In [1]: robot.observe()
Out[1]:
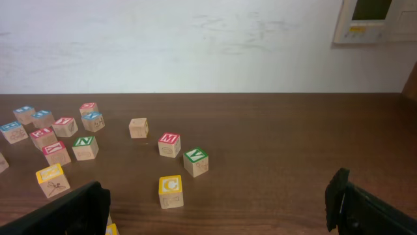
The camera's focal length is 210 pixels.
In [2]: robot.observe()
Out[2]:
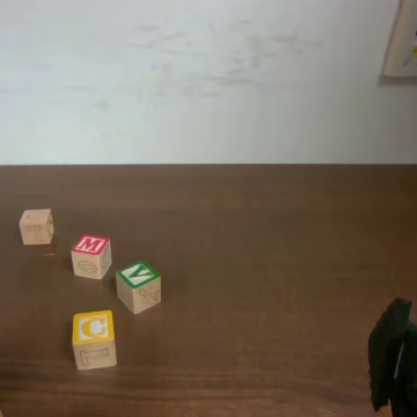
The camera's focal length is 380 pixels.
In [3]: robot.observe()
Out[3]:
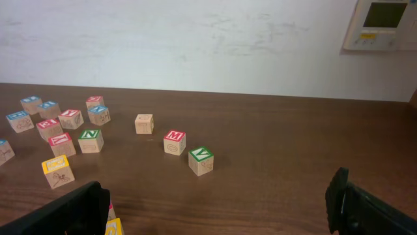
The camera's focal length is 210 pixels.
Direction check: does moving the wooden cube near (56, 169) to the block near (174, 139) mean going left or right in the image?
right
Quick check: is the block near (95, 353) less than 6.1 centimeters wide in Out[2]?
yes
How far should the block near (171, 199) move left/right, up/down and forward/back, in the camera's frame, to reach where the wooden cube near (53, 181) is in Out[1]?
17.3 centimeters left, 1.7 centimeters up, 1.8 centimeters forward
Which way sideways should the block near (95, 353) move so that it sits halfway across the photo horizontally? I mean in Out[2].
right
